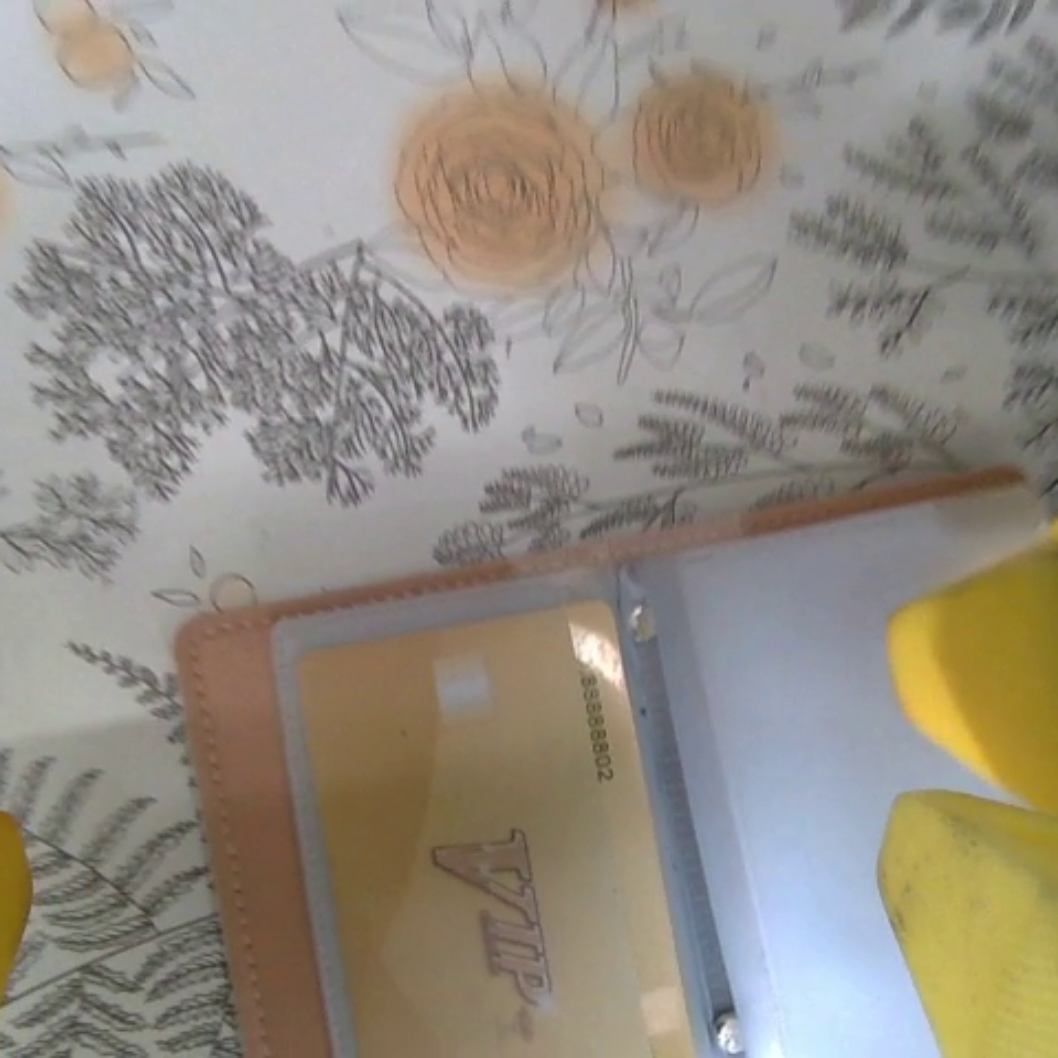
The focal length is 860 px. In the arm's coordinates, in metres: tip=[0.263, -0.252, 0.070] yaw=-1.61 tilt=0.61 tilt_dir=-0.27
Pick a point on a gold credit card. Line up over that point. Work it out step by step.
Gold credit card: at (448, 816)
Going straight down, the gripper lands at: (406, 782)
Gap right in the image ≈ 0.007 m
Gap up in the image ≈ -0.006 m
Image right, in the arm's axes = (cos(yaw), sin(yaw)) = (cos(-1.61), sin(-1.61)) = (-0.039, -0.999)
Image up, in the arm's axes = (-sin(yaw), cos(yaw)) = (0.999, -0.039)
Move = gap right × image right + gap up × image up = 0.007 × (-0.039, -0.999) + (-0.006) × (0.999, -0.039) = (-0.006, -0.007) m
Goal = tip + move = (0.263, -0.252) + (-0.006, -0.007) = (0.257, -0.259) m
Length of the move = √((-0.006)² + (-0.007)²) = 0.009 m
Lined up already (within 0.02 m)? 0.009 < 0.02, so yes
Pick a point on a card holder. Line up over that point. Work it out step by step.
Card holder: at (225, 838)
Going straight down, the gripper lands at: (406, 782)
Gap right in the image ≈ -0.029 m
Gap up in the image ≈ -0.009 m
Image right, in the arm's axes = (cos(yaw), sin(yaw)) = (cos(-1.61), sin(-1.61)) = (-0.039, -0.999)
Image up, in the arm's axes = (-sin(yaw), cos(yaw)) = (0.999, -0.039)
Move = gap right × image right + gap up × image up = -0.029 × (-0.039, -0.999) + (-0.009) × (0.999, -0.039) = (-0.008, 0.029) m
Goal = tip + move = (0.263, -0.252) + (-0.008, 0.029) = (0.255, -0.223) m
Length of the move = √((-0.008)² + 0.029²) = 0.030 m
Lined up already (within 0.02 m)? 0.030 ≥ 0.02, so no
